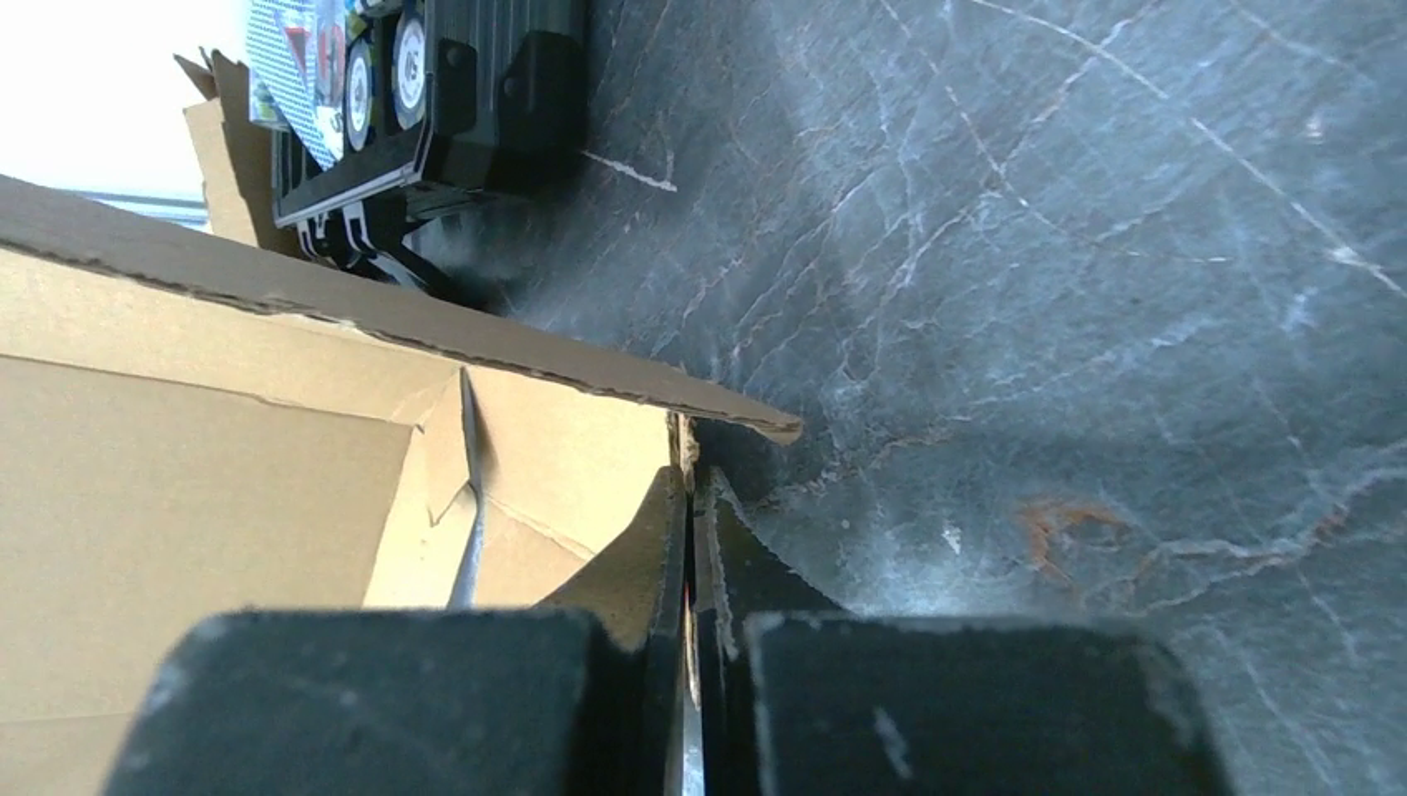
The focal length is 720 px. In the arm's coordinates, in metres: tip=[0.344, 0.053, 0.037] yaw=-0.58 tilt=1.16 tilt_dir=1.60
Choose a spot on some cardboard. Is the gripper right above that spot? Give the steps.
Cardboard: at (236, 460)
Where the gripper would land: (800, 468)
Gap right in the picture ~ -0.242 m
Gap up in the picture ~ -0.014 m
Picture right, in the arm's axes = (cos(yaw), sin(yaw)) = (cos(-0.58), sin(-0.58)) = (0.836, -0.548)
Picture up, in the arm's axes = (-sin(yaw), cos(yaw)) = (0.548, 0.836)
Move = gap right * picture right + gap up * picture up = -0.242 * (0.836, -0.548) + (-0.014) * (0.548, 0.836) = (-0.210, 0.121) m
Target = tip + move = (0.344, 0.053) + (-0.210, 0.121) = (0.134, 0.174) m
Distance to move = sqrt((-0.210)**2 + 0.121**2) = 0.242 m
Lined up (within 0.02 m)? 0.242 >= 0.02, so no
